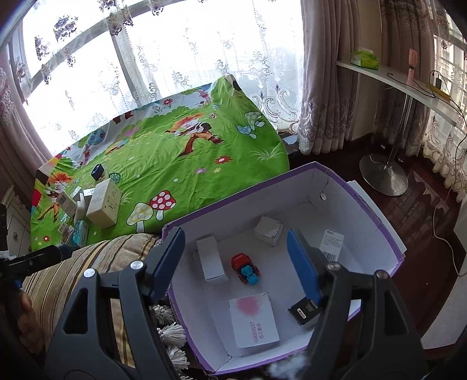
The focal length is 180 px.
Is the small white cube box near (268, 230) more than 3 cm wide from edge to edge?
yes

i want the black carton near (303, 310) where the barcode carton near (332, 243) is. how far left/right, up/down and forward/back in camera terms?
6.8 cm right, 8.5 cm up, 6.5 cm forward

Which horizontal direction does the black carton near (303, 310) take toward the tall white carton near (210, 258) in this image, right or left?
left

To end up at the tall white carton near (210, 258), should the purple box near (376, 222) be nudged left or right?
left

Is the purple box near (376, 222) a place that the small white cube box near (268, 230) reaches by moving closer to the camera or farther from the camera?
closer

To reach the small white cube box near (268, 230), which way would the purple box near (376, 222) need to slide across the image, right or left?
left

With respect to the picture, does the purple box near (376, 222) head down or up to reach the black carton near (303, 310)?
down

